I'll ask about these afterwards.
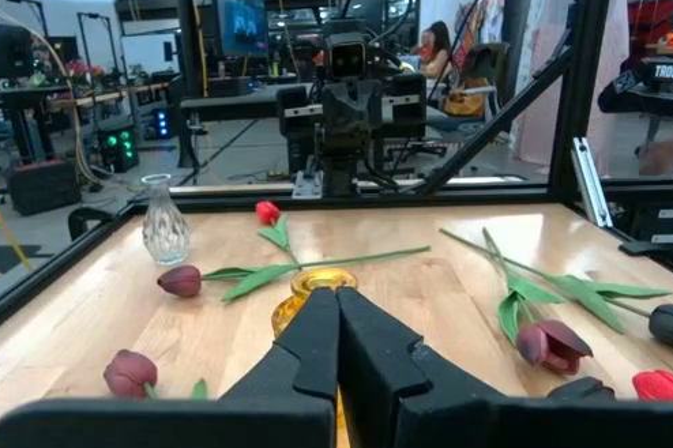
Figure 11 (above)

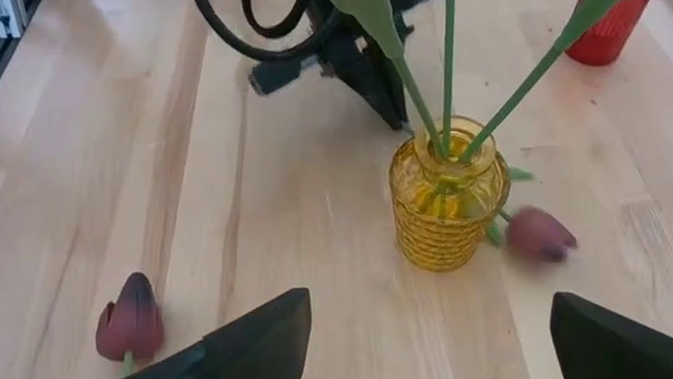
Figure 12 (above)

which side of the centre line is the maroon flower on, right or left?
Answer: right
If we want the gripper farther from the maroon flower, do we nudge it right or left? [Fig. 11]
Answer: right
